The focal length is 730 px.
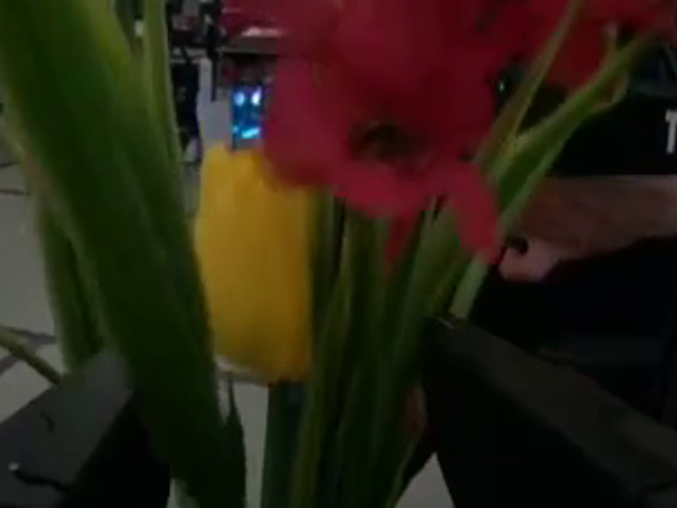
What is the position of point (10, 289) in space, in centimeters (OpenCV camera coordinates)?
(-137.8, 15.3, 289.9)

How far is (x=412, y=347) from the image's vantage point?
10.6 cm

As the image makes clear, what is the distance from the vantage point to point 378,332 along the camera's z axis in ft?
0.344

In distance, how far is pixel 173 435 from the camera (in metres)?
0.082

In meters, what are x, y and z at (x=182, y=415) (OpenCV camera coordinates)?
(-0.018, 0.018, 0.081)

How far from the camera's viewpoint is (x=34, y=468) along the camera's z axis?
0.059 metres

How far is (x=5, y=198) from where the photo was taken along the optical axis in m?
4.132

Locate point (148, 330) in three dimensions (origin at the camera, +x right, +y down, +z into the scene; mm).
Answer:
(-20, 8, 73)

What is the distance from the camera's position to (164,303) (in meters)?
0.073

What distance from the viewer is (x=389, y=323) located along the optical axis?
0.105m

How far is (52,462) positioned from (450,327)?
0.059 m

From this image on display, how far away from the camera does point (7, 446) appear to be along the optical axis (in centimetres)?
6.2

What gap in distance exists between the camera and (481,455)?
9.0 cm
